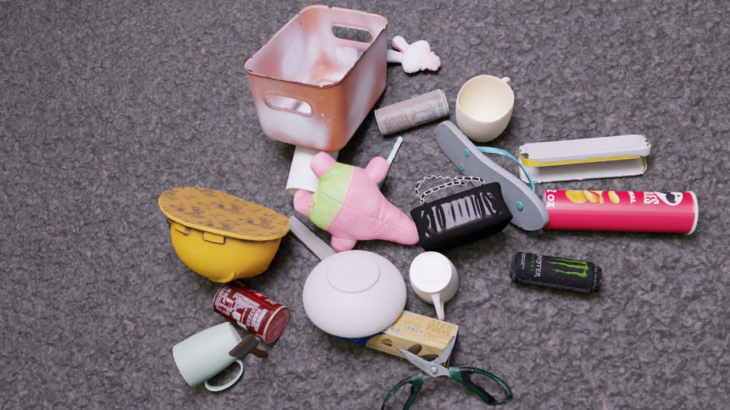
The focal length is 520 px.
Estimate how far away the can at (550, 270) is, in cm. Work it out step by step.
Opposite edges: (510, 266), (601, 279)
Real size across the view ≈ 14.9 cm
Apparent size = sqrt((601 - 510)^2 + (279 - 266)^2) = 92 px
Distance = focal length * real size / apparent size = 520 * 14.9 / 92 = 84.2 cm
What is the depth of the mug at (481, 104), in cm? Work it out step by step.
Opposite edges: (483, 74), (483, 142)
Real size across the view ≈ 12.3 cm
Apparent size = 142 - 74 = 68 px
Distance = focal length * real size / apparent size = 520 * 12.3 / 68 = 94.1 cm
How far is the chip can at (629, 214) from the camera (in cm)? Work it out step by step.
Opposite edges: (546, 210), (697, 213)
Real size across the view ≈ 24.7 cm
Apparent size = sqrt((697 - 546)^2 + (213 - 210)^2) = 151 px
Distance = focal length * real size / apparent size = 520 * 24.7 / 151 = 85.1 cm
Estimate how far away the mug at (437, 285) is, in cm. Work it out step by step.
Opposite edges: (438, 252), (438, 319)
Real size across the view ≈ 11.2 cm
Apparent size = 319 - 252 = 67 px
Distance = focal length * real size / apparent size = 520 * 11.2 / 67 = 86.9 cm
